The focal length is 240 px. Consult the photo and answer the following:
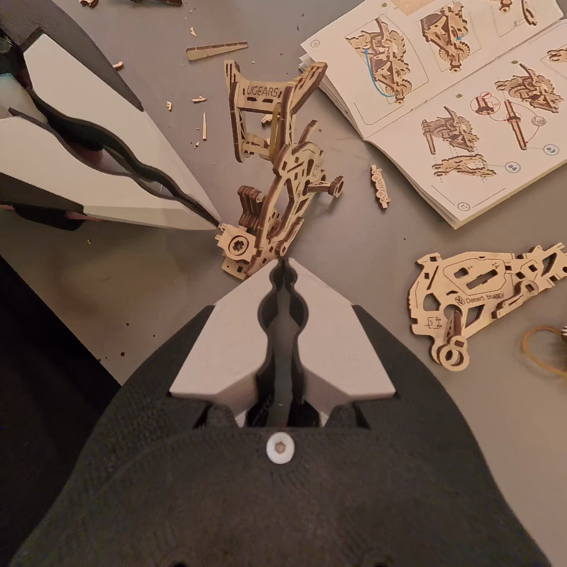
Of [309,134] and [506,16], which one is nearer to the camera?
[309,134]

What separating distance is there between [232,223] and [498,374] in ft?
0.589

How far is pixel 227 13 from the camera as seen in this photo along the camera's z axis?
8.50 inches

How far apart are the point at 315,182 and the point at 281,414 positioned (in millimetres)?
136

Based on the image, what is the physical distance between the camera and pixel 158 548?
0.123 ft

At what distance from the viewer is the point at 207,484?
0.044 m

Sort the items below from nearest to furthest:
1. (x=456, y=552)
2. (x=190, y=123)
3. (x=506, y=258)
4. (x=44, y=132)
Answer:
1. (x=456, y=552)
2. (x=44, y=132)
3. (x=506, y=258)
4. (x=190, y=123)

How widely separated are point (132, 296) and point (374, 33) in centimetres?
25.1

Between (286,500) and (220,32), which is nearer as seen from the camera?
(286,500)

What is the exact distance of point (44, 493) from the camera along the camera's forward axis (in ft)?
0.476

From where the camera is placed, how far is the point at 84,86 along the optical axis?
108 millimetres

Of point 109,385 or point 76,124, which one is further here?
point 109,385

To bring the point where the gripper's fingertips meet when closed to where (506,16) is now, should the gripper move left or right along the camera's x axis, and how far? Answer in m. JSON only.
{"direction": "right", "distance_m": 0.155}

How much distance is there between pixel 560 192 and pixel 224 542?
0.227 metres

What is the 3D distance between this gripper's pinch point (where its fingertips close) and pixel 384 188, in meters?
0.080

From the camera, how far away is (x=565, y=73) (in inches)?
6.02

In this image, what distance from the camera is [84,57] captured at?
0.107 meters

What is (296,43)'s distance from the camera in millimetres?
198

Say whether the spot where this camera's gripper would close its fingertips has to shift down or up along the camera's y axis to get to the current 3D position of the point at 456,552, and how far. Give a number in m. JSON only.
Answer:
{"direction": "down", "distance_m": 0.057}

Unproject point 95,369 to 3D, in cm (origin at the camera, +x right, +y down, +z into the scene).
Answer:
(-12.5, 5.7, 15.9)

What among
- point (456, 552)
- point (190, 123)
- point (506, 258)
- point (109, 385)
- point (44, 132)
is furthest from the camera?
point (190, 123)

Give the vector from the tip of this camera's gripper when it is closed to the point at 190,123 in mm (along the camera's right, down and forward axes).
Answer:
(-76, -114, 40)

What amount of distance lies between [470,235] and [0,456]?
322 millimetres

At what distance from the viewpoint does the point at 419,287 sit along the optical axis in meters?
0.138

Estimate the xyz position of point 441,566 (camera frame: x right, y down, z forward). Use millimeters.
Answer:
(24, 43, 36)

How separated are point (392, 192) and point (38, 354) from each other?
0.867 feet

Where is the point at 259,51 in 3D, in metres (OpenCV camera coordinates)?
(-0.020, -0.195, 0.201)
